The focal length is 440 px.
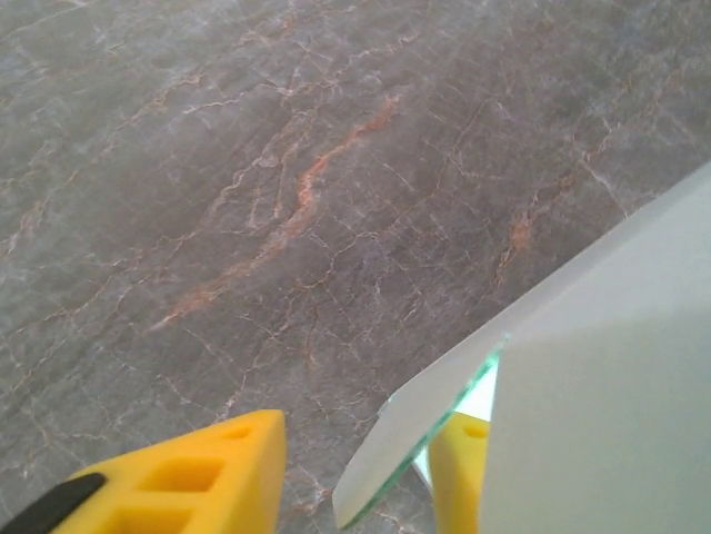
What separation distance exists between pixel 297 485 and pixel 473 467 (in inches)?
5.25

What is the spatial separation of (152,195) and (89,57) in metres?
0.10

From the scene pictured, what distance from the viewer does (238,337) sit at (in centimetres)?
19.9

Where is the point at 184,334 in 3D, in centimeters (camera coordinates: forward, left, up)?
(19.8, 7.5, -3.0)

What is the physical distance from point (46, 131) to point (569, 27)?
0.32 m

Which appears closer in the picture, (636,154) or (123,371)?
(123,371)

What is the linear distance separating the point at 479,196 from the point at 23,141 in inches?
9.55

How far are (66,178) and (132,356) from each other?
102 mm

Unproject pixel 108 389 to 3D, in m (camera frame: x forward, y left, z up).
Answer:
(0.188, 0.105, -0.053)

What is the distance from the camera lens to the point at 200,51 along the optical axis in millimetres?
256

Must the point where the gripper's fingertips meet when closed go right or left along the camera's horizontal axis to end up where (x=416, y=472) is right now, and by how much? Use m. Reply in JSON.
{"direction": "right", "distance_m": 0.027}

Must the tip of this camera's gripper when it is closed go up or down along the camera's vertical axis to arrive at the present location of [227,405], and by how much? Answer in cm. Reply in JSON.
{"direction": "down", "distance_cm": 2.5}

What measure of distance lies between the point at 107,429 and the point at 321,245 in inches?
4.87

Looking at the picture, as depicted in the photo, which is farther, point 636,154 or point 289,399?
point 636,154

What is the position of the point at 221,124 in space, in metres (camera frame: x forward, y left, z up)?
(0.239, 0.071, 0.079)

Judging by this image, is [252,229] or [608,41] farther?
[608,41]

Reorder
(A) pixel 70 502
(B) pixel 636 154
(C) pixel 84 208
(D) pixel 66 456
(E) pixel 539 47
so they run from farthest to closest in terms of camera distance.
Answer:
(E) pixel 539 47 > (B) pixel 636 154 > (C) pixel 84 208 > (D) pixel 66 456 > (A) pixel 70 502

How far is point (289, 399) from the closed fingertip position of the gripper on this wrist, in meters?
0.10

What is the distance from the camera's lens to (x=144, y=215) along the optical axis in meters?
0.22

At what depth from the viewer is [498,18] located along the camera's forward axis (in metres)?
0.28

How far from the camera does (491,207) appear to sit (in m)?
0.23

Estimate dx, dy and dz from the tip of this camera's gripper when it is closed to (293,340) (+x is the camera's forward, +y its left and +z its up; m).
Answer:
(0.107, 0.027, 0.001)

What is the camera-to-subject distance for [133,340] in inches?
7.71

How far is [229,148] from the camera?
0.768 feet

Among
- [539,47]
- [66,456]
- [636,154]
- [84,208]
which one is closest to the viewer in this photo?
[66,456]

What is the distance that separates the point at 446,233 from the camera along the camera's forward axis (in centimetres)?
22.4

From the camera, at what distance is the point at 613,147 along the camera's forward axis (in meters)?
0.25
